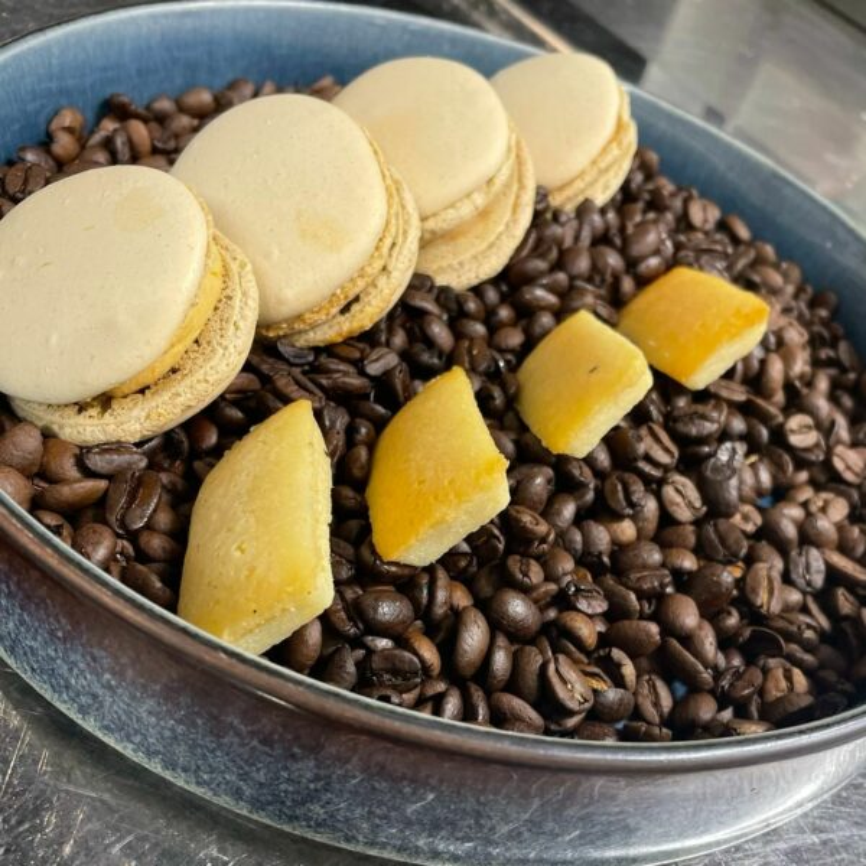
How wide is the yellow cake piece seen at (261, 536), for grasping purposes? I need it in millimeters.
21 millimeters
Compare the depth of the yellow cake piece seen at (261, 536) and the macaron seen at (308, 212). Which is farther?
the macaron
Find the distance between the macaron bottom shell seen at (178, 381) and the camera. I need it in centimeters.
25.0 centimeters
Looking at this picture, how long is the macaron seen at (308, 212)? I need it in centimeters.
4.4 centimeters
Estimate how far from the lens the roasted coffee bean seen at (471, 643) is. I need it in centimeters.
23.8 centimeters
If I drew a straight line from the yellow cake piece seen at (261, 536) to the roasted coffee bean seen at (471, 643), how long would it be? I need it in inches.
1.4 inches
